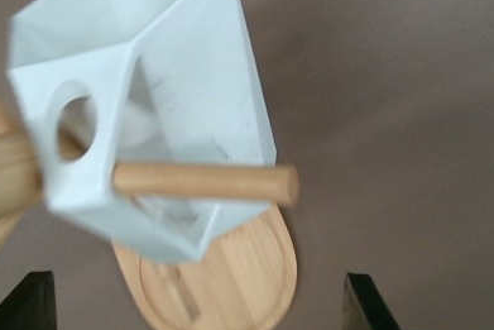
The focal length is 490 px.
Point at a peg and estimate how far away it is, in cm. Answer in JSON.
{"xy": [202, 180], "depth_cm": 12.7}
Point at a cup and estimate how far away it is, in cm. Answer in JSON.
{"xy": [190, 62], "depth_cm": 15.5}
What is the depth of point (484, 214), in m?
0.40
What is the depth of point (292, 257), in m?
0.39
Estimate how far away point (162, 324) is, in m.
0.40
